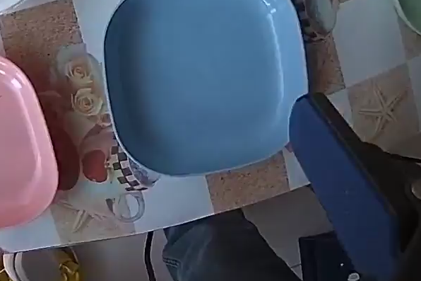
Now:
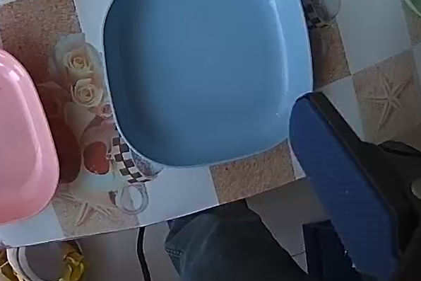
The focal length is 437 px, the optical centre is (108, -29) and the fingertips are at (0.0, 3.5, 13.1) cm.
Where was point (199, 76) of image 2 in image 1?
[197, 87]
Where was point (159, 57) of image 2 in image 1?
[158, 68]
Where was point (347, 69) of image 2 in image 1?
[342, 82]
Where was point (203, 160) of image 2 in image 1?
[199, 169]
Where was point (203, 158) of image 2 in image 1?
[200, 168]
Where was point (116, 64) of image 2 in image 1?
[115, 75]
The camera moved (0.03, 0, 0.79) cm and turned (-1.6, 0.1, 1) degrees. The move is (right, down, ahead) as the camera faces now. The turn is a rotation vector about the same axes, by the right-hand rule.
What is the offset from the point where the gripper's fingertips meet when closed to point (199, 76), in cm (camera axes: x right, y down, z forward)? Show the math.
In image 1: (197, 87)
Lens distortion: small
With the camera's turn undone = (197, 87) rotated by (1.6, -0.1, -1) degrees = (197, 72)
Parallax in y = 72 - 76 = -4 px, too small to triangulate
Estimated depth ≈ 29.0 cm
Right of the camera ≈ 6.2 cm
Down from the camera ≈ 7.2 cm
Offset = (right, down, depth) - fingertips = (6.2, 7.2, 29.0) - (0.0, 3.5, 13.1) = (6.2, 3.7, 15.9) cm
Would the fingertips close on that exact spot? no
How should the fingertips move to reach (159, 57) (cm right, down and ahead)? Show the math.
In image 1: (158, 68)
Lens distortion: small
With the camera's turn undone = (158, 68) rotated by (1.6, -0.1, -1) degrees = (159, 54)
Parallax in y = 54 - 57 = -3 px, too small to triangulate
Estimated depth ≈ 29.4 cm
Right of the camera = (x - centre x) * depth / focal length = (159 - 108) * 29.4 / 437 = 3.4 cm
Down from the camera = (y - centre y) * depth / focal length = (57 - (-29)) * 29.4 / 437 = 5.8 cm
Offset = (right, down, depth) - fingertips = (3.4, 5.8, 29.4) - (0.0, 3.5, 13.1) = (3.4, 2.3, 16.3) cm
Would the fingertips close on that exact spot? no
